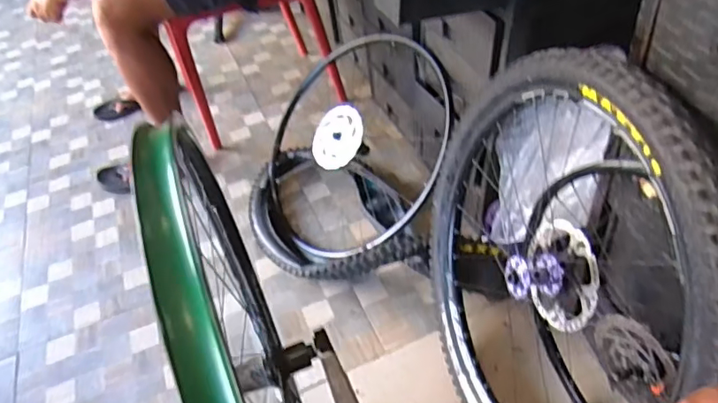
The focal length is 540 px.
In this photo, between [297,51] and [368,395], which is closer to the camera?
[368,395]

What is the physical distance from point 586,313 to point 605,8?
0.626 metres

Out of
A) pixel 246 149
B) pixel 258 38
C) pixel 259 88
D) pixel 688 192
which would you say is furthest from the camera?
pixel 258 38

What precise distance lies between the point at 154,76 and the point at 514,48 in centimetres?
100.4

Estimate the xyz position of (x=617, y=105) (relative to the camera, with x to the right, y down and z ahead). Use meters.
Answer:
(0.314, -0.116, 0.659)

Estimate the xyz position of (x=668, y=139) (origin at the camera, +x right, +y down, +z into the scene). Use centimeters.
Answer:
(34.0, -6.8, 59.5)

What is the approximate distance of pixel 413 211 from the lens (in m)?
1.234

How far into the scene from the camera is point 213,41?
234.1 centimetres

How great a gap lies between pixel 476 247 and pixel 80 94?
1.740m

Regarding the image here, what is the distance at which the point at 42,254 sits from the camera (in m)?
1.545

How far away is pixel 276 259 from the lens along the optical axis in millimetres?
1352

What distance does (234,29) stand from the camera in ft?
7.738

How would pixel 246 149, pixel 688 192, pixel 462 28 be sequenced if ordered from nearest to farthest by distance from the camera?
pixel 688 192 < pixel 462 28 < pixel 246 149

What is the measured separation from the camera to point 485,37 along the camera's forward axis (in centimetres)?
103.6

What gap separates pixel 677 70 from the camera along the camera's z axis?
640mm

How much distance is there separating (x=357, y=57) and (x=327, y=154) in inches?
28.46

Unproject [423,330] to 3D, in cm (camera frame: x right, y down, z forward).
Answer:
(14.1, 28.6, 119.7)

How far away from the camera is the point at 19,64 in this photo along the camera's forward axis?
2420 mm

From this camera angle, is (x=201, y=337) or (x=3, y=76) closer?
(x=201, y=337)

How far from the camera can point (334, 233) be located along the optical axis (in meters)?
1.445

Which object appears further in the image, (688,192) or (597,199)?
(597,199)

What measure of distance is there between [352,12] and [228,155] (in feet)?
2.075

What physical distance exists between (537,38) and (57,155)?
159.8 centimetres
